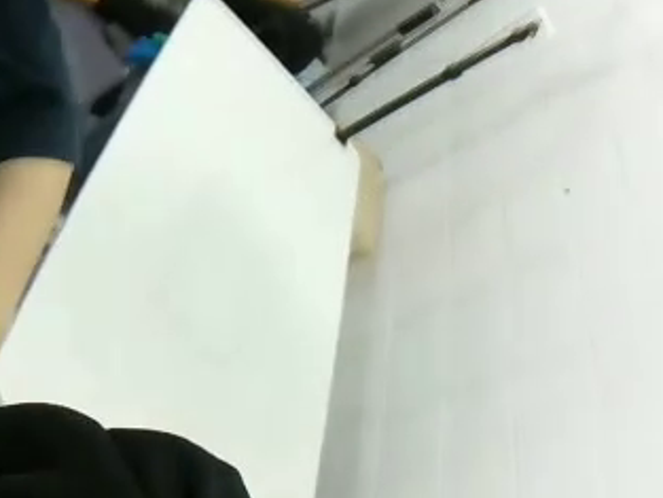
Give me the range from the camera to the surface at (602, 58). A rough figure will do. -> 232 cm
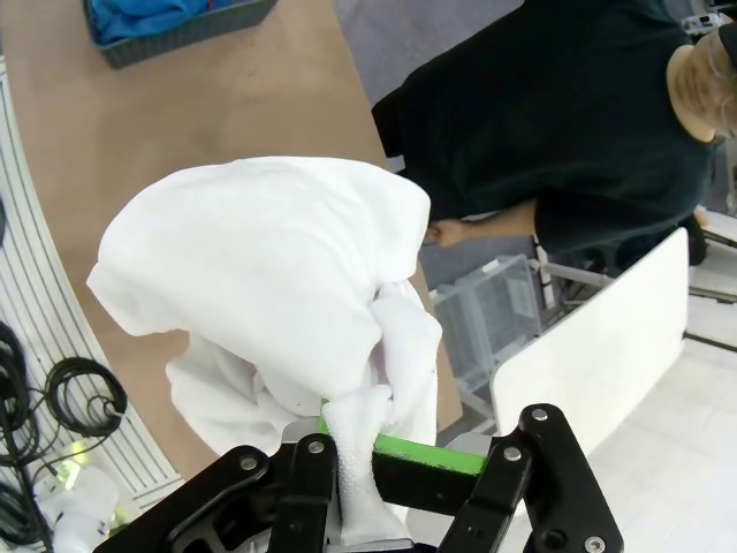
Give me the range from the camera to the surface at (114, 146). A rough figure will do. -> 55 cm
